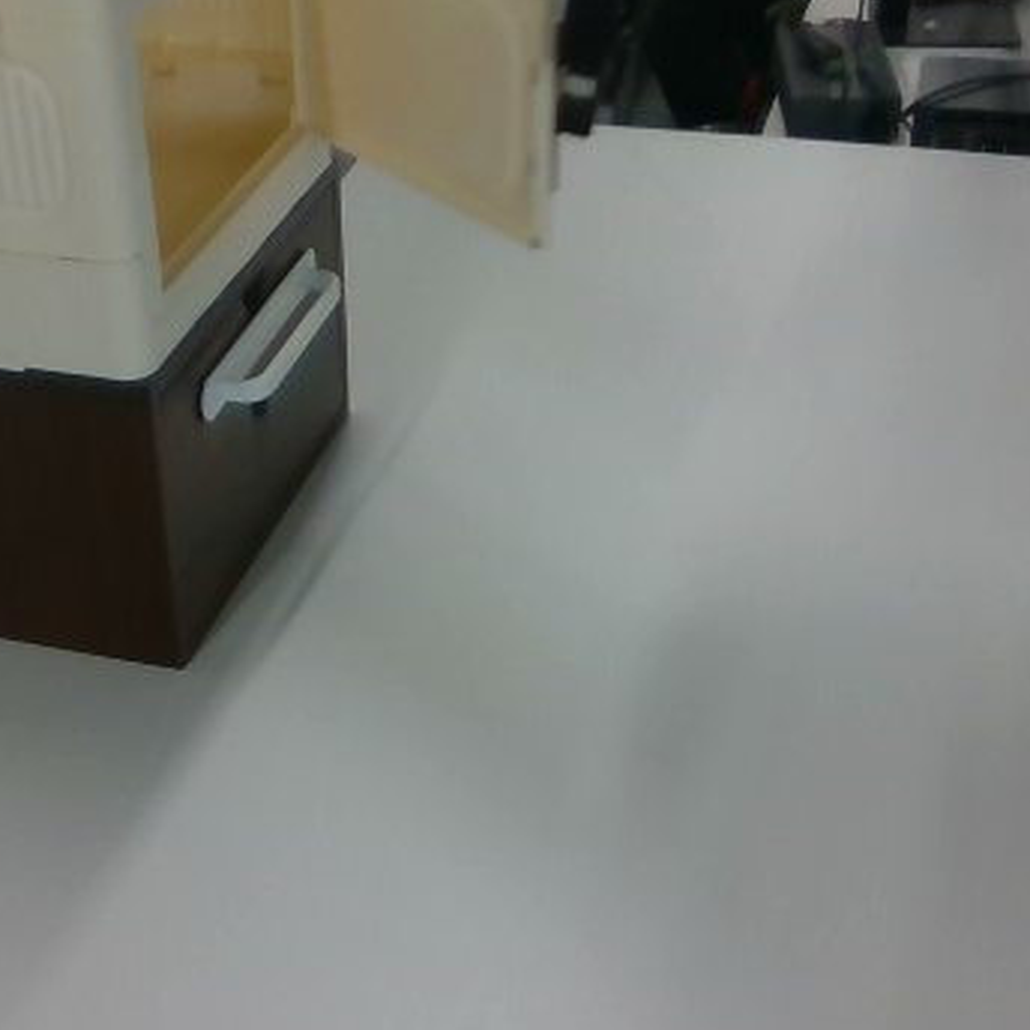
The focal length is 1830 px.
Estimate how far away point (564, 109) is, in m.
1.035
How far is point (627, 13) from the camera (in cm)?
100.5
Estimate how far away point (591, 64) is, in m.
0.997
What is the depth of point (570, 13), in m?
0.982
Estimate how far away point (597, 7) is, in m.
0.974
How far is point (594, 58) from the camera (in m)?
0.994
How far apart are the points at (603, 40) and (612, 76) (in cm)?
10.4
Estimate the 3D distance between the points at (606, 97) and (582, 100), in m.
0.073
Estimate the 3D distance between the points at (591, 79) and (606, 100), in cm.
8.0
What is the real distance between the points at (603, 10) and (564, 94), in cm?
6.5
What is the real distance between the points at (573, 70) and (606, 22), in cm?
4.3
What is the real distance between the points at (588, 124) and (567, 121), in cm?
1.3
